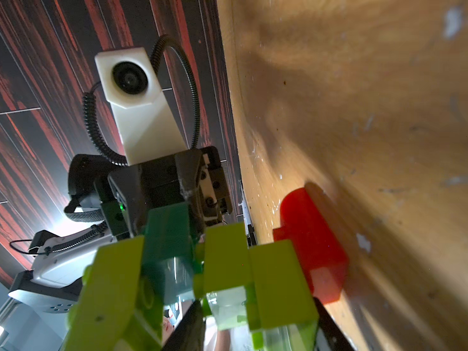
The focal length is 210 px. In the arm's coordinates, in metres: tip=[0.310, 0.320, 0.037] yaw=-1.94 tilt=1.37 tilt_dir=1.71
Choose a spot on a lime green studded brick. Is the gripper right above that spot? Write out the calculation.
Lime green studded brick: at (287, 315)
Going straight down, the gripper lands at: (331, 289)
Error right in the image ≈ 0.008 m, after correcting for the viewing angle (in raw pixels, the point is left of the landing spot)
Error up in the image ≈ 0.027 m, after correcting for the viewing angle (in raw pixels, the point is below the landing spot)
Image right, in the arm's axes = (cos(yaw), sin(yaw)) = (cos(-1.94), sin(-1.94)) = (-0.361, -0.933)
Image up, in the arm's axes = (-sin(yaw), cos(yaw)) = (0.933, -0.361)
Move = error right · image right + error up · image up = 0.008 · (-0.361, -0.933) + 0.027 · (0.933, -0.361) = (0.022, -0.017) m
Goal = tip + move = (0.310, 0.320) + (0.022, -0.017) = (0.332, 0.303) m
Length of the move = √(0.022² + (-0.017)²) = 0.028 m
Lined up (within 0.02 m)? 0.028 ≥ 0.02, so no
